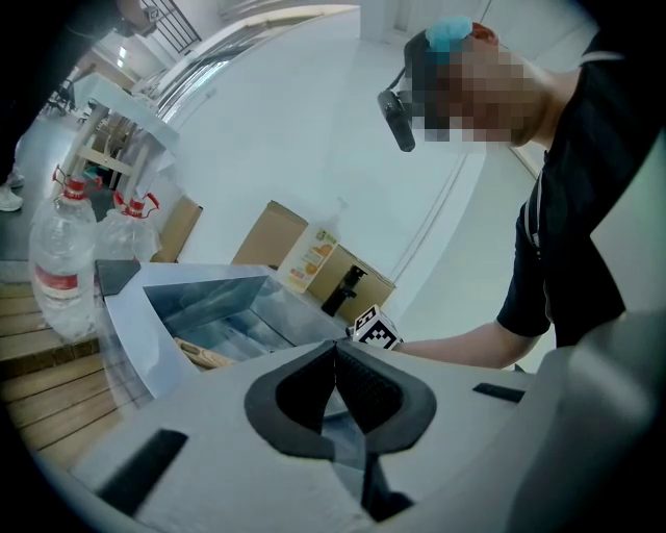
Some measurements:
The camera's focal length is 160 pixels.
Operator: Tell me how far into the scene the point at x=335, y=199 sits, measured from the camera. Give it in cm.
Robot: Looks like 61.2 centimetres.
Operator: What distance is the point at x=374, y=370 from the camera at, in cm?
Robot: Close to 6.7 centimetres.
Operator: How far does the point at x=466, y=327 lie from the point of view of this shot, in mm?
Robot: It's 732 millimetres away.
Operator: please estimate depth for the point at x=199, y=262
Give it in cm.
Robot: Approximately 66.4 centimetres.
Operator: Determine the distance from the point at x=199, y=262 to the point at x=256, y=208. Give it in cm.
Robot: Looks like 42.1 centimetres.
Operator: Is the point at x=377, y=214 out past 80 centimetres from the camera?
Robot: No
